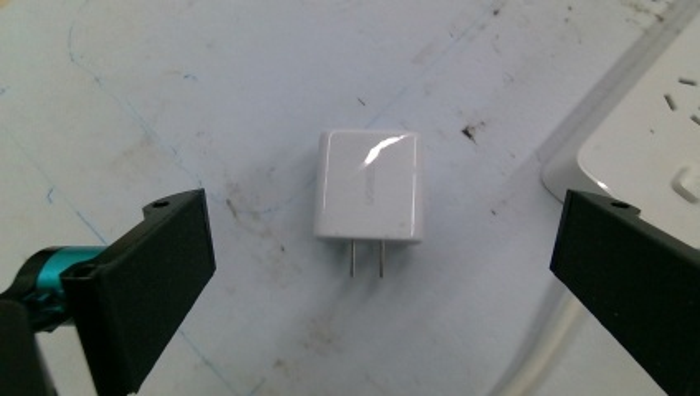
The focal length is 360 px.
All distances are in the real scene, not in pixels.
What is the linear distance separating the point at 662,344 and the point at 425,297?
105mm

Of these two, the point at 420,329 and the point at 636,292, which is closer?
the point at 636,292

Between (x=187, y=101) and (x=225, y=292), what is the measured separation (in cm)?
10.4

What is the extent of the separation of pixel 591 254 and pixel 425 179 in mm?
99

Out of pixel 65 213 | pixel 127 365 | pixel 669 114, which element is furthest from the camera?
pixel 65 213

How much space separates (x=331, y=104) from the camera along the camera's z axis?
19.1cm

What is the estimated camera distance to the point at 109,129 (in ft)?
0.624

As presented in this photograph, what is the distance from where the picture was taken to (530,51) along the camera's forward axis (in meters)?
0.196

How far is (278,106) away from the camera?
0.627 ft

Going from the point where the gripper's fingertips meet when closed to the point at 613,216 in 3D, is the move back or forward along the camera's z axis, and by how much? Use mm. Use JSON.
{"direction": "back", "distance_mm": 35}

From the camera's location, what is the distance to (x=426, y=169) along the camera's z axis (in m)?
0.182

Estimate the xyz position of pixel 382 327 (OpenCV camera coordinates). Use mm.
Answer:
(15, 60, 165)

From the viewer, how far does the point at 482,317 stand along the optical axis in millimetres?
165

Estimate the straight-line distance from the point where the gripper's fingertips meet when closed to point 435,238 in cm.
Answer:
6.9

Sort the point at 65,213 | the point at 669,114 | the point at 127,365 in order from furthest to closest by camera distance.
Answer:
the point at 65,213
the point at 669,114
the point at 127,365

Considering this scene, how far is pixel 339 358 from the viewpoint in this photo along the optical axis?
0.162 meters

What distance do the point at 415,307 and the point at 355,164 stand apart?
0.072 meters

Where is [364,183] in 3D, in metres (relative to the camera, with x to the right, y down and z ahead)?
(0.006, -0.006, 0.151)

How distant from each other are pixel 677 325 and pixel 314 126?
15.8 centimetres

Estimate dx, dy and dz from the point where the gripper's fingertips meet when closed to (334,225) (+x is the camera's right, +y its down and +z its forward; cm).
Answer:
(-1.6, 0.4, 3.5)

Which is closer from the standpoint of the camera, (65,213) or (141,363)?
(141,363)

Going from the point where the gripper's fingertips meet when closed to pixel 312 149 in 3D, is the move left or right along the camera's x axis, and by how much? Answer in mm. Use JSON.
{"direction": "left", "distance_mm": 29}

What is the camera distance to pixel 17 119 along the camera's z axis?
0.193m

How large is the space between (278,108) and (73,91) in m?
0.115

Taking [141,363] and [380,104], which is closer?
[141,363]

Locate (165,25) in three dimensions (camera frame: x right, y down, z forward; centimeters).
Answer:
(-10.6, -9.9, 20.4)

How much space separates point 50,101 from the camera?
0.195 m
